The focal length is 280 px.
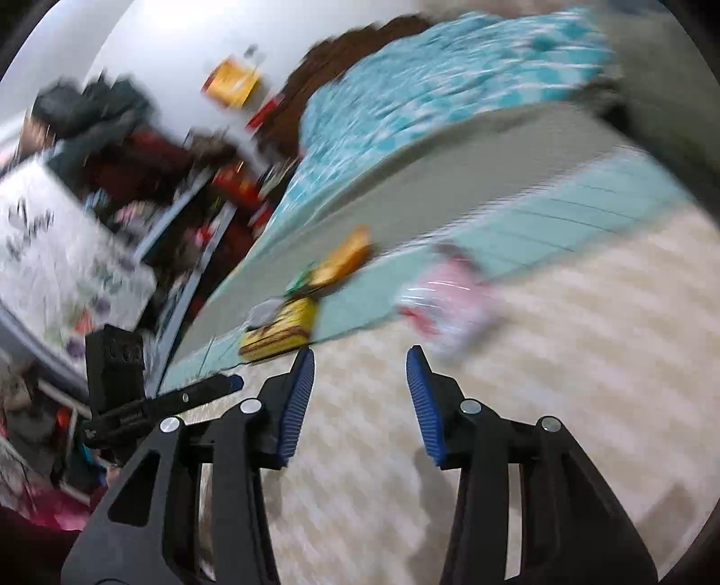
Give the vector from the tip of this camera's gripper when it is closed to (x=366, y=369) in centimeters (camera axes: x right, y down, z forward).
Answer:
(0.4, 2.8, 9.2)

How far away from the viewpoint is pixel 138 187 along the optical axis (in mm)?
1287

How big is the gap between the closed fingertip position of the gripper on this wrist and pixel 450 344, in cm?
8.3

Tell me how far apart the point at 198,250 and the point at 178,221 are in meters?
0.279

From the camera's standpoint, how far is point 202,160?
69.91 inches

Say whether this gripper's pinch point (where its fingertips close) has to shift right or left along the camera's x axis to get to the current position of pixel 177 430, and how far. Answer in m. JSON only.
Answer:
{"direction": "left", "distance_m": 0.055}

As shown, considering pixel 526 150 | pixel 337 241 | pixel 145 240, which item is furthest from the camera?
pixel 145 240

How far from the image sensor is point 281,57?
1593 mm

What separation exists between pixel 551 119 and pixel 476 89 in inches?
11.72

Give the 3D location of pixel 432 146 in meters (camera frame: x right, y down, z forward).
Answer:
(0.112, -0.222, 0.380)

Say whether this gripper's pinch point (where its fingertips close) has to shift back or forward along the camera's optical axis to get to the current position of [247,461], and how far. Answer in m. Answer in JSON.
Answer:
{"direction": "back", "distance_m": 0.074}

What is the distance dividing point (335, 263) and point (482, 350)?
0.210 metres

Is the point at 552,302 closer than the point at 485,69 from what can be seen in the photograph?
Yes

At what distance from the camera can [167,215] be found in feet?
4.690

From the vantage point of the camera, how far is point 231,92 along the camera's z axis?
1701mm

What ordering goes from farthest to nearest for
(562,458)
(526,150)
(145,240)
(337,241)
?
(145,240), (337,241), (526,150), (562,458)

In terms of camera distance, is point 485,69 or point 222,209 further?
point 222,209

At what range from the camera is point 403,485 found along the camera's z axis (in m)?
0.141

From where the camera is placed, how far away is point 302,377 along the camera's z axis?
0.098 meters

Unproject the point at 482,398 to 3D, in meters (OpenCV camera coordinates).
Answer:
(0.074, 0.065, 0.147)

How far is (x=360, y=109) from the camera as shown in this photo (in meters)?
1.218

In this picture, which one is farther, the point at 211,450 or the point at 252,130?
the point at 252,130

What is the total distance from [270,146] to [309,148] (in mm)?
1007

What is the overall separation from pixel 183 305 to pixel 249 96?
1.780 meters

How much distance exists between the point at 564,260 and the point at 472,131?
0.275 metres

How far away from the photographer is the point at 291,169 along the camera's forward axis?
6.335 feet

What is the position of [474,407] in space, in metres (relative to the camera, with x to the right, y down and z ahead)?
(0.035, 0.036, 0.075)
